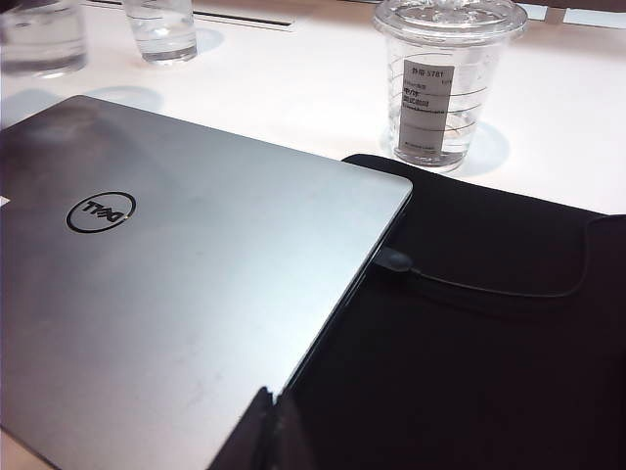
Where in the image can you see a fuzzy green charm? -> no fuzzy green charm visible
If you measured straight from the surface at (525, 373) to the surface at (83, 428) with a ruler, what would you get? Roughly is fine. Don't use digits. -> seven inches
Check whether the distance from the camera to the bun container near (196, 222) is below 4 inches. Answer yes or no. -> not in this picture
